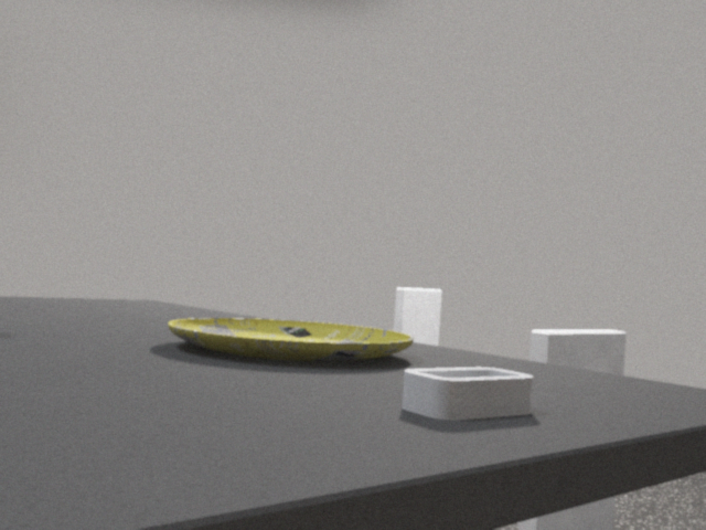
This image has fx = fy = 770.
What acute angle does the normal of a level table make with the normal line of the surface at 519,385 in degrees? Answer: 90
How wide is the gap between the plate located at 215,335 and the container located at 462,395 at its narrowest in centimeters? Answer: 15
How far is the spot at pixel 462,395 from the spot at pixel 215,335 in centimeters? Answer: 26
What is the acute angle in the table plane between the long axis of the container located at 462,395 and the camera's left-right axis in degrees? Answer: 35
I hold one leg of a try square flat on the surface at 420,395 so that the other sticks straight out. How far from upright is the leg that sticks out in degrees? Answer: 90
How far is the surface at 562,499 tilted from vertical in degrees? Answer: 0
